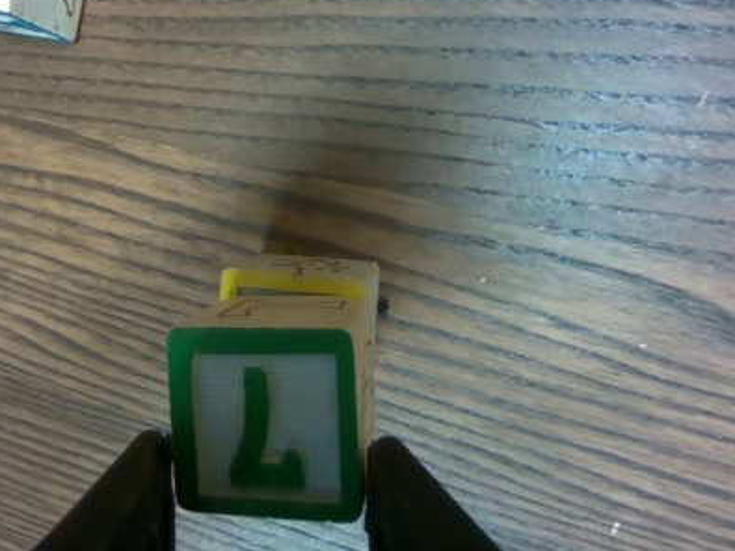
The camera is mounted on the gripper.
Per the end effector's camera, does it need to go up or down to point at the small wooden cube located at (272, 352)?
up
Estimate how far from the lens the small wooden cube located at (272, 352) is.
8.7 cm
